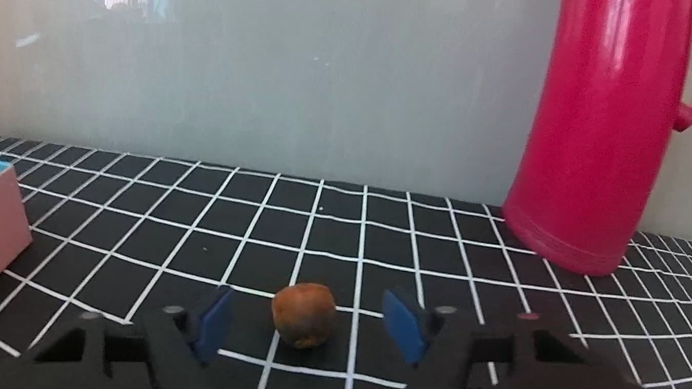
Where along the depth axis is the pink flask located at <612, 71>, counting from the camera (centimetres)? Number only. 19.9
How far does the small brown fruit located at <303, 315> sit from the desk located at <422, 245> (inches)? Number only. 5.2
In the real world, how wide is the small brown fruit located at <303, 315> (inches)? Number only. 1.2
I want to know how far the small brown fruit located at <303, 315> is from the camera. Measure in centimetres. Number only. 16.7
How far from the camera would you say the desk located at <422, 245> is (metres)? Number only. 0.268
